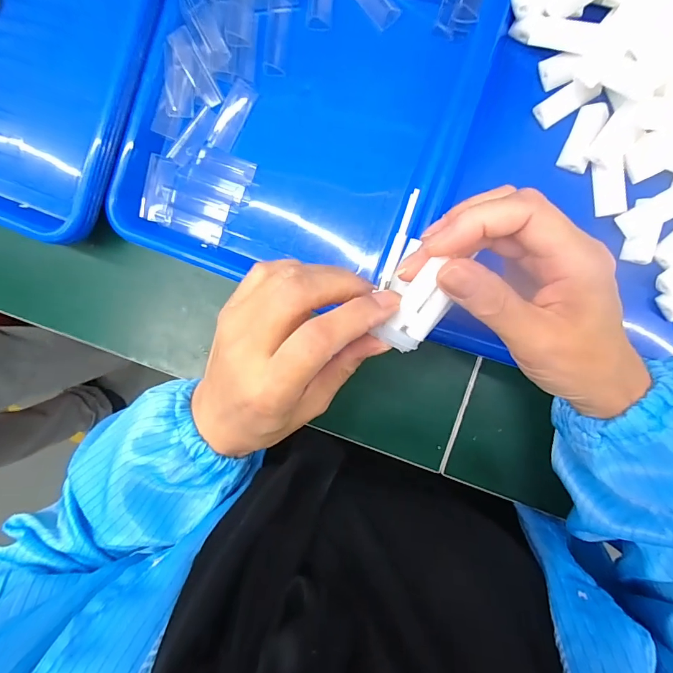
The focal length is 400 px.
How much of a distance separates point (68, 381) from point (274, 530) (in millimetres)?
842

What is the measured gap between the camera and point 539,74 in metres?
0.279

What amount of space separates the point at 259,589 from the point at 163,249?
0.849 feet

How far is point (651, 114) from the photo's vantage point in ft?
0.848

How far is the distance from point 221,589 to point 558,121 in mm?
356

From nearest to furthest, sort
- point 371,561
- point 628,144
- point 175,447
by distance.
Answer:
point 371,561 → point 175,447 → point 628,144

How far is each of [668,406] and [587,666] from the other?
0.397 feet

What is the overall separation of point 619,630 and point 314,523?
0.461ft

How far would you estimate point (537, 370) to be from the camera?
0.195 m

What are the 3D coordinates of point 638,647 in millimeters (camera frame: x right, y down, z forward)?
(126, 129, 171)

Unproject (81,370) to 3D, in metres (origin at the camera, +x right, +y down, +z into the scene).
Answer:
(-0.542, 0.070, 0.872)

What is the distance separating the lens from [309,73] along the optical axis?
1.041 feet

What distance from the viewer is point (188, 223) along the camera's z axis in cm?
33.8

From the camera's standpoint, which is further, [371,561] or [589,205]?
[589,205]

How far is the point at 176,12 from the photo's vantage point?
30.1 cm

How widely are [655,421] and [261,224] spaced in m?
0.296

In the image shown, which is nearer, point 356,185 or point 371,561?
point 371,561

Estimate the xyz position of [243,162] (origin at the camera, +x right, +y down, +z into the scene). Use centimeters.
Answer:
(-7.9, -14.9, 33.4)

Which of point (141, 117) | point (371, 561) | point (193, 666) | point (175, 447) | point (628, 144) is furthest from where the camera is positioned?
point (141, 117)

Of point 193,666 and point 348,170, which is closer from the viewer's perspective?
point 193,666

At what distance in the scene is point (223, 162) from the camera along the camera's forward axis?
1.094 feet

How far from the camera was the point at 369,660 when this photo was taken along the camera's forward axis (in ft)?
0.534

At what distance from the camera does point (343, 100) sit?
318mm
